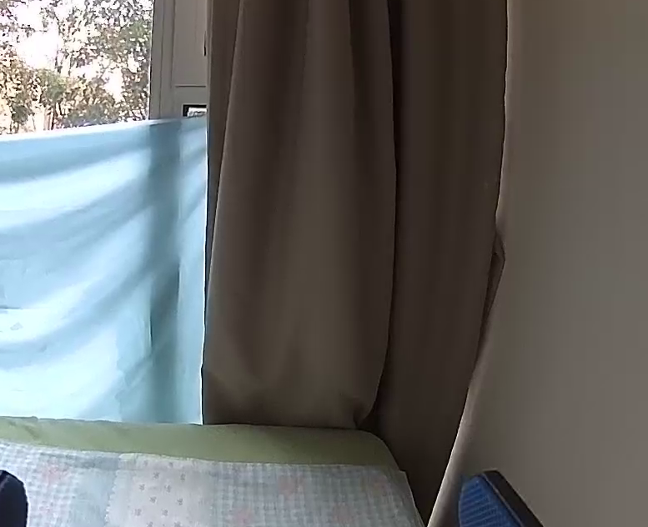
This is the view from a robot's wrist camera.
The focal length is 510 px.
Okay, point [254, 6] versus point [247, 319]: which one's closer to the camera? point [254, 6]
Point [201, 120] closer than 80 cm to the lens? nope
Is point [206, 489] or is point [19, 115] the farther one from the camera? point [19, 115]
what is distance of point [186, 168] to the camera 110.2 cm
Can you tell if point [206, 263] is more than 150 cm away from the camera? nope
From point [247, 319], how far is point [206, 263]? 13.6 cm
